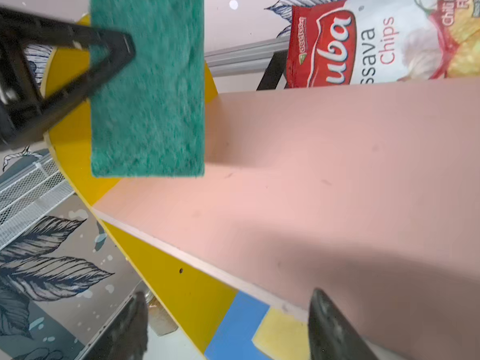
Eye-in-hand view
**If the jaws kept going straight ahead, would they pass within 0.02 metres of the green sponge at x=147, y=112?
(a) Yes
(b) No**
(b)

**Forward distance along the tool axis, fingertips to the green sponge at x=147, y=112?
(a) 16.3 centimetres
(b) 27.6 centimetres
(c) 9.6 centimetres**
(c)

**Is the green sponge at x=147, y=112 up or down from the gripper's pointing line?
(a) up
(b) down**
(a)

